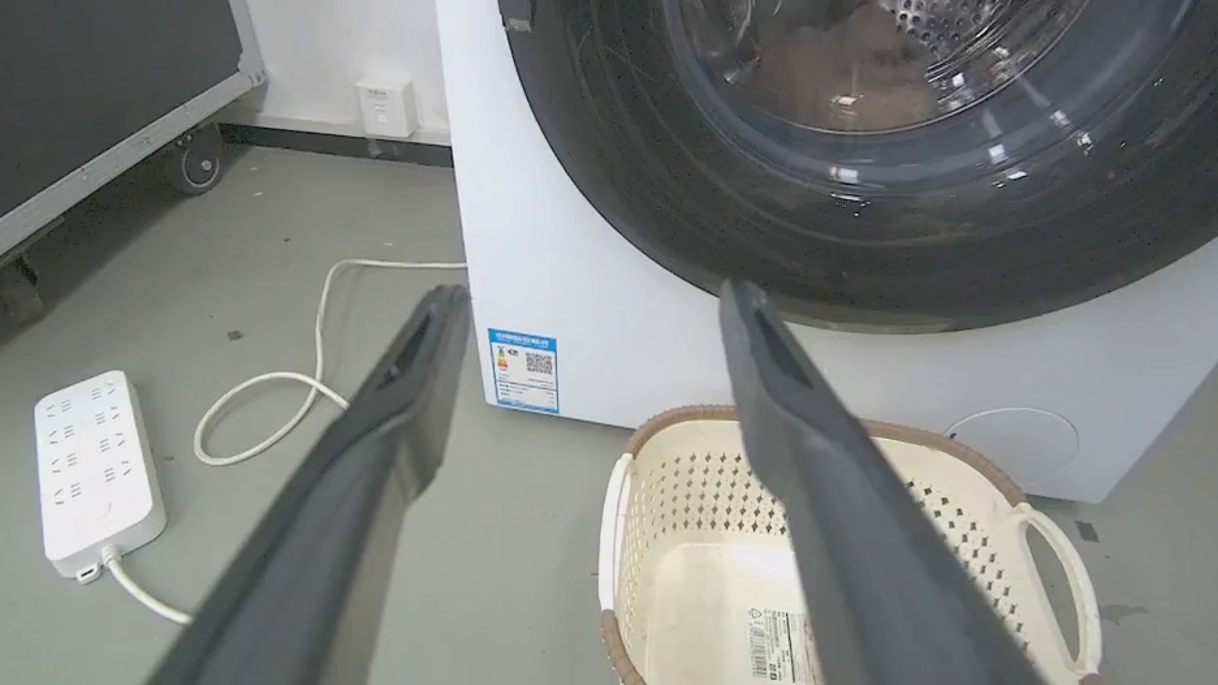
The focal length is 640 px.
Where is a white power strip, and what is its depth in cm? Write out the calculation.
Pixel: (99, 489)
Opposite edges: (40, 491), (153, 464)
Span in pixels = √((153 − 40)² + (491 − 464)²) = 116 px
Physical span ≈ 10.9 cm
Distance = focal length × physical span / span in pixels = 640 × 10.9 / 116 = 60.1 cm
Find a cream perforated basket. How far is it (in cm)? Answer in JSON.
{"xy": [712, 647], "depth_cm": 51.8}
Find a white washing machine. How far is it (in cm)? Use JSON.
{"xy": [937, 72], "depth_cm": 43.9}
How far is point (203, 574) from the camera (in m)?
0.56
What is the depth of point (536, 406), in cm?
67.7
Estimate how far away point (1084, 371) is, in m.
0.51
